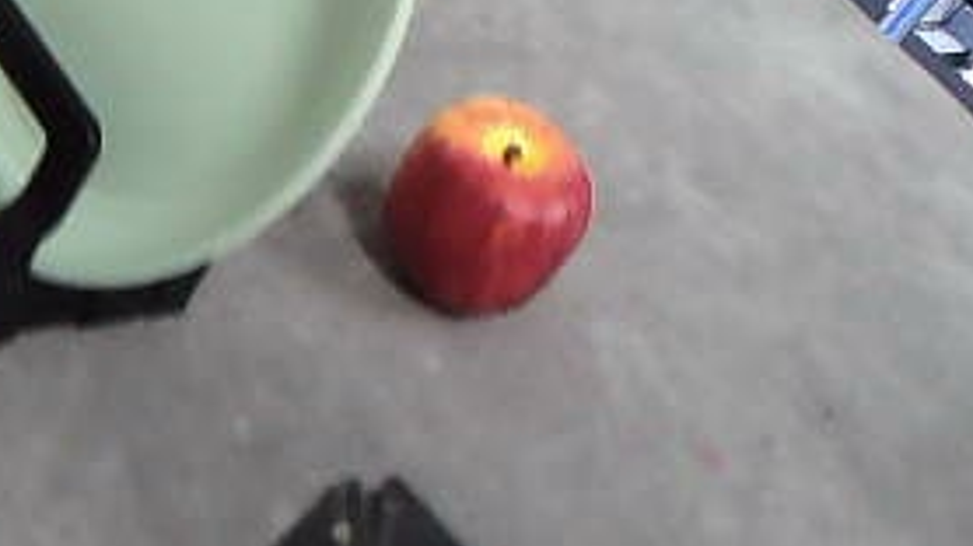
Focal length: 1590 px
Operator: What does the apple near x=491, y=194 measure across?
Robot: 6.8 cm.
